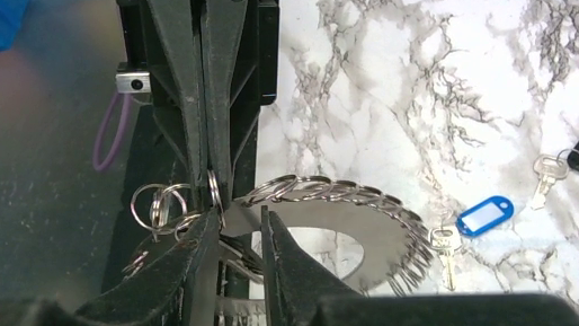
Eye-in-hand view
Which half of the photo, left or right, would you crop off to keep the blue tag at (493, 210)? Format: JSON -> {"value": "left"}
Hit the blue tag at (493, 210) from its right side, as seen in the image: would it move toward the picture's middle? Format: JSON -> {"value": "yes"}
